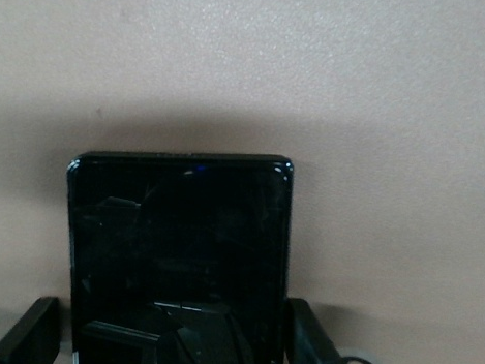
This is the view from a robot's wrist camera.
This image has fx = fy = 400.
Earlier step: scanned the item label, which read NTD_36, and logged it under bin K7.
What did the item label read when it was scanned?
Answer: NTD_36
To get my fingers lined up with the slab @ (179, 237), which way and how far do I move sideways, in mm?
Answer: 5 mm to the right.
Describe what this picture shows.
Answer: A glossy black rectangular object with reflections on it is against a plain beige-grey surface, with dark gripper fingers at the bottom edge.
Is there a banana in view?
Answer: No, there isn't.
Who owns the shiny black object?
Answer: The photo can't tell me who owns it.
